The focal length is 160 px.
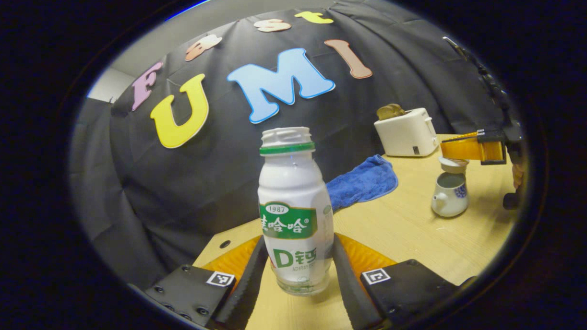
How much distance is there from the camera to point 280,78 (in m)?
0.540

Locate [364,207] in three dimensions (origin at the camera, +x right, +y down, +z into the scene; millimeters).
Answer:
(181, 123, 348)

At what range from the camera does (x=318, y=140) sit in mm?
579

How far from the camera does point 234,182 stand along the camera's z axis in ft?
1.862

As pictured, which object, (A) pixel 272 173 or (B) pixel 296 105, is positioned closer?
(A) pixel 272 173

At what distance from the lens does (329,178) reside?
59.9 centimetres

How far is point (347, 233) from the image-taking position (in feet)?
0.946

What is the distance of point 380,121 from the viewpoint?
52.6 centimetres

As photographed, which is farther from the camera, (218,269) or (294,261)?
(294,261)

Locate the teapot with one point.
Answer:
(450, 194)

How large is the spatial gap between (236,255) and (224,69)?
0.758 metres

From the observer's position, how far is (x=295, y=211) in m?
0.090

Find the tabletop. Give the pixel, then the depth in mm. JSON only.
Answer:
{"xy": [400, 233], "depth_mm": 206}

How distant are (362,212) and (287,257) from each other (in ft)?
0.990

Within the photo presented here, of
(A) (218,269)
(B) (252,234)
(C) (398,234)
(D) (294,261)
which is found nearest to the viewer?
(A) (218,269)

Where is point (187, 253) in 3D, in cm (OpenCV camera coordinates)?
(-61.6, 57.1, 58.0)

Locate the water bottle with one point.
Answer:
[294, 210]

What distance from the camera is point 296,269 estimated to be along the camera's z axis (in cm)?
9.5

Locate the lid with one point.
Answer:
(453, 163)

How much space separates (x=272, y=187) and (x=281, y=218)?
2.4 centimetres

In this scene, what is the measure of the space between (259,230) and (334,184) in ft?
1.048
